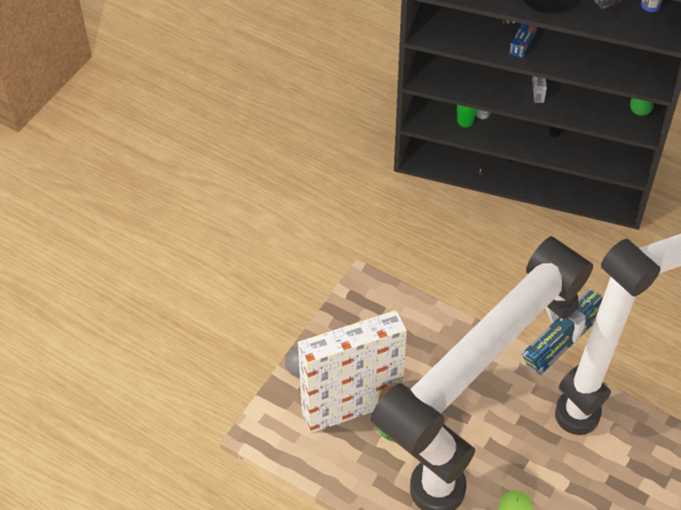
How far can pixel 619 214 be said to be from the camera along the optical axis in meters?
4.182

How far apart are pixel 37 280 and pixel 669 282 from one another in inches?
74.45

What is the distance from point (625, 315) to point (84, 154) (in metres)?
2.344

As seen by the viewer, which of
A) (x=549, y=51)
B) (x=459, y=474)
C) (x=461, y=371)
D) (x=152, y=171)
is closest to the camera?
(x=461, y=371)

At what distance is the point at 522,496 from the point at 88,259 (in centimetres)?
190.4

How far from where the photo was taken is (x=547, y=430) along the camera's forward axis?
278.6cm

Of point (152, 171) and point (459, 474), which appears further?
point (152, 171)

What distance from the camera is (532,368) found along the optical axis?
2756mm

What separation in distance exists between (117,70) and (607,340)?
2500mm

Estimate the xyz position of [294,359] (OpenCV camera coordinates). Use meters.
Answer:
(-0.096, 0.218, 2.813)

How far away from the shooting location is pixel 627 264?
236.2cm

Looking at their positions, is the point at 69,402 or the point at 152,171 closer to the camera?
the point at 69,402

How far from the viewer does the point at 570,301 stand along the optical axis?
2606 mm

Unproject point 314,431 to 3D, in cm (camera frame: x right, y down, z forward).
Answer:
(-5.3, 36.2, 278.4)

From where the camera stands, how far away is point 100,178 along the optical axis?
4.290 m

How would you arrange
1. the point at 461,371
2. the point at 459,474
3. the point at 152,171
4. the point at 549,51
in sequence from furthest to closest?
the point at 152,171, the point at 549,51, the point at 459,474, the point at 461,371

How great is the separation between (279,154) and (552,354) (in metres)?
1.796

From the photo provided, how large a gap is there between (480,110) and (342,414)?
1451 mm

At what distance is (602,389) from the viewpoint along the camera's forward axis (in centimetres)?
267.6

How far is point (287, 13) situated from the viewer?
4.704 meters

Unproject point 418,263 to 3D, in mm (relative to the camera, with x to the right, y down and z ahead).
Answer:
(235, 27, 4098)

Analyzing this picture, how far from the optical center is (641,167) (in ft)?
13.273

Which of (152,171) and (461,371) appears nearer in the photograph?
(461,371)
